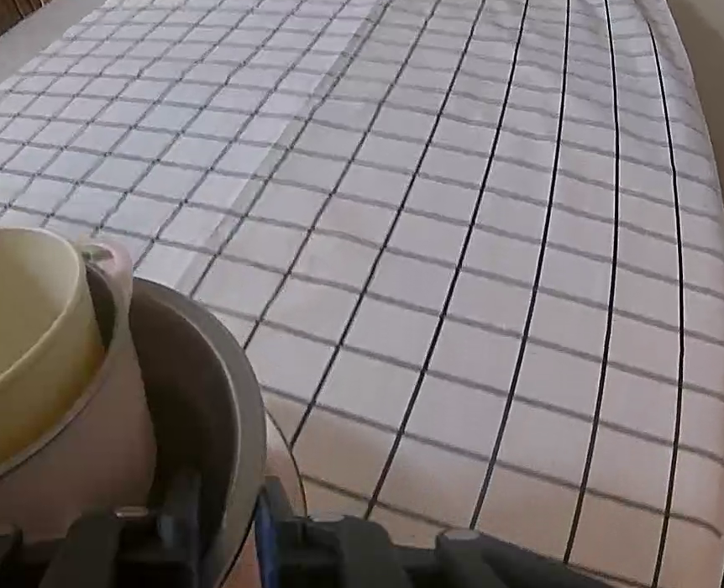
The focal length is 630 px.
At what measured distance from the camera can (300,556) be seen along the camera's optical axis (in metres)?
0.093

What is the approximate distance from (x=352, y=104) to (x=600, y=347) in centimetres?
28.4

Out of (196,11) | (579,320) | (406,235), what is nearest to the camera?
(579,320)

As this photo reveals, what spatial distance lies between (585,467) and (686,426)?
0.069 meters

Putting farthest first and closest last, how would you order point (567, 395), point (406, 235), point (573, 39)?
point (573, 39), point (406, 235), point (567, 395)

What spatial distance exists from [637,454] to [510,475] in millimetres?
73

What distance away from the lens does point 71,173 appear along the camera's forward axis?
1.507ft

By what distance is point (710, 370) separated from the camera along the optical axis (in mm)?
331

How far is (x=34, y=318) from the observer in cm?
16.1

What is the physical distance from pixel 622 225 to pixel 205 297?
28.5cm

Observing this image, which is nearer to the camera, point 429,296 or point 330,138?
point 429,296

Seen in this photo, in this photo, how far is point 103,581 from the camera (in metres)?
0.067

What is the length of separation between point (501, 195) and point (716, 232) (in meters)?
0.167

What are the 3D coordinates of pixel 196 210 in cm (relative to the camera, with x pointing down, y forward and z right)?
(-5.9, 42.1, -11.3)

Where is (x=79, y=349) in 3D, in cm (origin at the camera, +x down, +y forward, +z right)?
(1.2, 12.8, -6.2)

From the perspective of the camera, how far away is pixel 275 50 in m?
0.577

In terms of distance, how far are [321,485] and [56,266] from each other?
0.180 meters

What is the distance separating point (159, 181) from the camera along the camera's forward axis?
44.5 cm

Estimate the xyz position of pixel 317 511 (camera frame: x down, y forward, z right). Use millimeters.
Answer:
(102, 281, -19)

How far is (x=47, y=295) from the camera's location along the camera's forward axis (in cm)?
15.9

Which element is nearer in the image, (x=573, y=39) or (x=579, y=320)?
(x=579, y=320)

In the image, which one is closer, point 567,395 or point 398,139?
point 567,395

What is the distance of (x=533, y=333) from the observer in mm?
350
